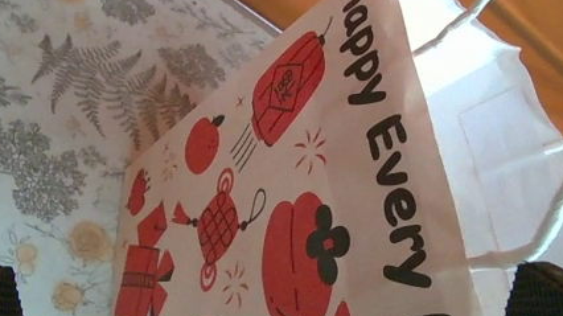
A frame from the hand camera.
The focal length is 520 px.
L/R of the bag seen at x=333, y=245 w.r.t. gripper: Right.
end effector to the bag seen at x=333, y=245 axial: 0.086 m.
